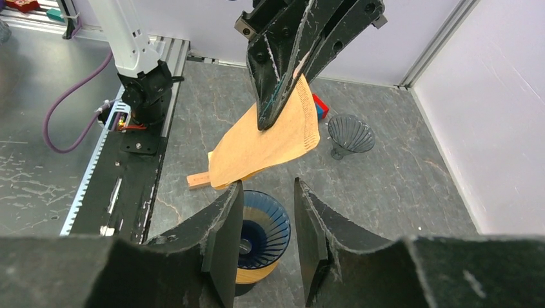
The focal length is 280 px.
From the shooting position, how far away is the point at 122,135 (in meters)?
0.579

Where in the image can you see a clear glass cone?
(349, 133)

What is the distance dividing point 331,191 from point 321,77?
39.2 cm

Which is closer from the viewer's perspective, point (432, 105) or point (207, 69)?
point (207, 69)

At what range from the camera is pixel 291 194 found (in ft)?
1.926

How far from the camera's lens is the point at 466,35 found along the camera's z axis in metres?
0.744

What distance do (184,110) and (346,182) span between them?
1.351 feet

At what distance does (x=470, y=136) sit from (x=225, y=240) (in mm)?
808

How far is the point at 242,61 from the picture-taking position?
34.03 inches

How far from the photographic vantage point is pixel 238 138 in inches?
8.92

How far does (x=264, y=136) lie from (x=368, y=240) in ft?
0.434

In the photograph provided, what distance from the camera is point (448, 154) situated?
0.751m

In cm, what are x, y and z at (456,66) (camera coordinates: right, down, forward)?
(50.9, -24.1, 76.6)

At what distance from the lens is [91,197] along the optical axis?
49.3cm

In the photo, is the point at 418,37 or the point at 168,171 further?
the point at 418,37

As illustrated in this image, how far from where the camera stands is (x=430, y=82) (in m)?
0.856

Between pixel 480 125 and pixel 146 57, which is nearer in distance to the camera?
pixel 146 57

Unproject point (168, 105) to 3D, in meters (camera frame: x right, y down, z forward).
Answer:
(-0.242, -0.111, 0.644)
